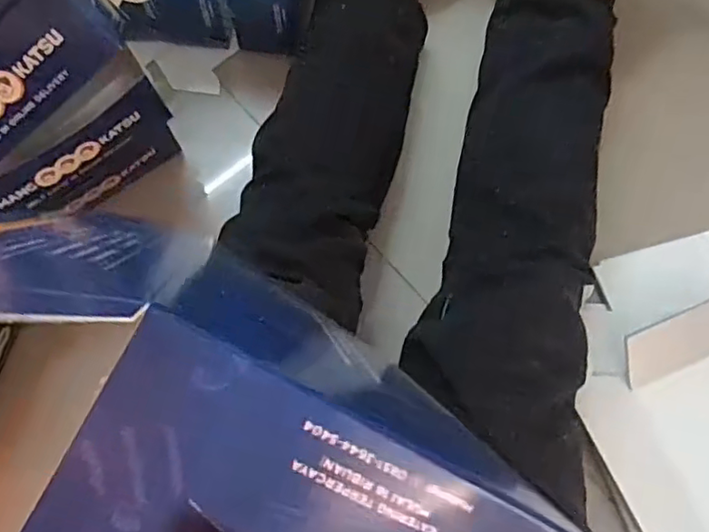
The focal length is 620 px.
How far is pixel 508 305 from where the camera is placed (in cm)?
44.1

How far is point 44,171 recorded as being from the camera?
471 mm

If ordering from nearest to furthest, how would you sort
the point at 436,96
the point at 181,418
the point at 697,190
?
the point at 181,418 → the point at 436,96 → the point at 697,190

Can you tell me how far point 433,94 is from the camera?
60.4 centimetres

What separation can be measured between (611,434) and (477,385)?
17.0 centimetres

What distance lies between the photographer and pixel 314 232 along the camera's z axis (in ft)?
1.561

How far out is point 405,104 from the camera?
1.866 ft

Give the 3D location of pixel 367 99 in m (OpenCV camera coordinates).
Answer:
(0.010, -0.140, 0.525)

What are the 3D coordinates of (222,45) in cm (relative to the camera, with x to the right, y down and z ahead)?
(-13.8, -22.9, 63.6)

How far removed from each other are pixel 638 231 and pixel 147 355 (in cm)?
74.1

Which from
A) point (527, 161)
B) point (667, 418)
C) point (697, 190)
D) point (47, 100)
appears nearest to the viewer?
point (47, 100)

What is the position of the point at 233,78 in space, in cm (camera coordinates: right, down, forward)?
(-12.5, -19.3, 62.9)

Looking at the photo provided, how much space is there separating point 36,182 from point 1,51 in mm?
123

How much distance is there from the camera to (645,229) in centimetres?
74.7

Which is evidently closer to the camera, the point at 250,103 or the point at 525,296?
the point at 525,296

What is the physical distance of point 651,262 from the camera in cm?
58.0

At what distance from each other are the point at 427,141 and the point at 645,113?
28.0cm

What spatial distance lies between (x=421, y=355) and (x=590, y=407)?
175 millimetres

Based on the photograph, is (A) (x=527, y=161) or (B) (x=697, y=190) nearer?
(A) (x=527, y=161)

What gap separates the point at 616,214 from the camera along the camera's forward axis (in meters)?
0.742

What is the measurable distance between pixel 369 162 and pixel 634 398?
0.296 metres

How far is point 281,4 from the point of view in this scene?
56.7 cm
